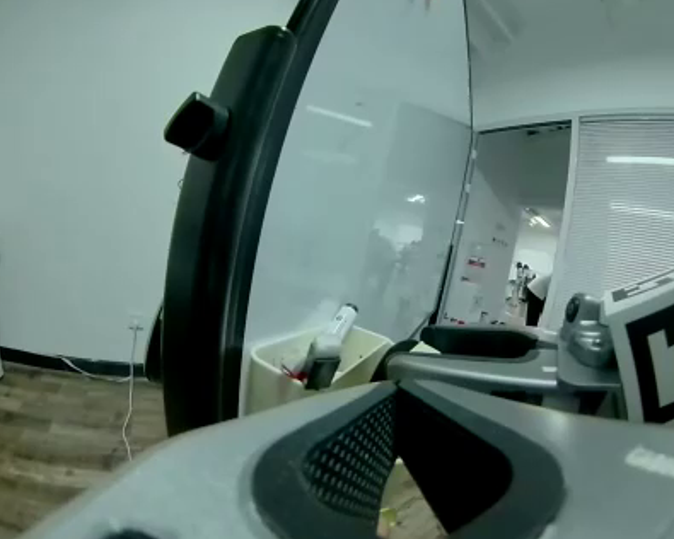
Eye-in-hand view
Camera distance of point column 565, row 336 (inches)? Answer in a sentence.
Point column 565, row 336 has a depth from the camera of 4.8 inches.

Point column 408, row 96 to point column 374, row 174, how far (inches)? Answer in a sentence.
Between point column 408, row 96 and point column 374, row 174, the distance is 5.2 inches.

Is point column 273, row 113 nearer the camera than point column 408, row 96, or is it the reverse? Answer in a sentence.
Measured from the camera, the closer of point column 273, row 113 and point column 408, row 96 is point column 273, row 113.

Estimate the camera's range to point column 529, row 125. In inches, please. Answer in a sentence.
The estimated depth of point column 529, row 125 from the camera is 62.9 inches.

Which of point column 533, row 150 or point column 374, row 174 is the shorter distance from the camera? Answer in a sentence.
Of point column 533, row 150 and point column 374, row 174, the camera is closer to point column 374, row 174.

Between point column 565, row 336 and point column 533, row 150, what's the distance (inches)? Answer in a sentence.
A string stretched from point column 565, row 336 to point column 533, row 150 would measure 126.0 inches.

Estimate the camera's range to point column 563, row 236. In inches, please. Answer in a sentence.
From where the picture was taken, point column 563, row 236 is about 53.1 inches away.

